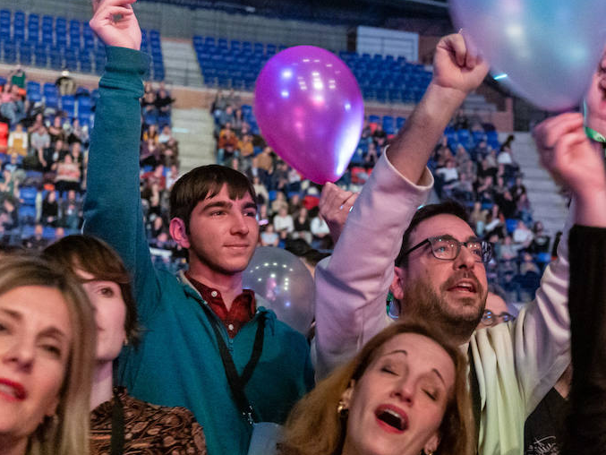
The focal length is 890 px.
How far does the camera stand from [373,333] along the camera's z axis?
1738 millimetres

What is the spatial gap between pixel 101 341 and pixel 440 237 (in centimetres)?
71

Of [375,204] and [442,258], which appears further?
[442,258]

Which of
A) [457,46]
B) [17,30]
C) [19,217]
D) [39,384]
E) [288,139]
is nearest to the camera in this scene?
[39,384]

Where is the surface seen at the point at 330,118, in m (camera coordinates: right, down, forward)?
(0.08, -0.31, 2.56)

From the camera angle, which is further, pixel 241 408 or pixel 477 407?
pixel 241 408

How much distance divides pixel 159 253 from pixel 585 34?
23.3ft

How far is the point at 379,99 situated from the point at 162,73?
3341 millimetres

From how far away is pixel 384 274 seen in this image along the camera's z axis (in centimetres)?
162

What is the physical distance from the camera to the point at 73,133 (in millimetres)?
10880

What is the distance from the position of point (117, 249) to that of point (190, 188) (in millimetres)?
349

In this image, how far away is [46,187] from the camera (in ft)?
32.0

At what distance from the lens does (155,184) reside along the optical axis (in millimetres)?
10362

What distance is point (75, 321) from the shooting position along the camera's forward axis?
1.30 metres

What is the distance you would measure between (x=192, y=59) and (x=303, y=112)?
12.6 m

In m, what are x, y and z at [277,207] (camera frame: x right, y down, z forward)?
(-0.27, -0.23, 9.97)

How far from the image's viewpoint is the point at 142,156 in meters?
10.6

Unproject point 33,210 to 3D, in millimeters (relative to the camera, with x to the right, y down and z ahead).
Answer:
(-2747, -183, 9524)

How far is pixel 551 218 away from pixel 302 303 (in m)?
10.2

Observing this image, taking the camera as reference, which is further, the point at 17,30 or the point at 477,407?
the point at 17,30

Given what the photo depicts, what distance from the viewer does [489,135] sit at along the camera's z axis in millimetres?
13430

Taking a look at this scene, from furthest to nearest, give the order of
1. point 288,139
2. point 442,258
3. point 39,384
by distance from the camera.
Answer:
point 288,139, point 442,258, point 39,384

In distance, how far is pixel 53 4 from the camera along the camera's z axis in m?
14.7
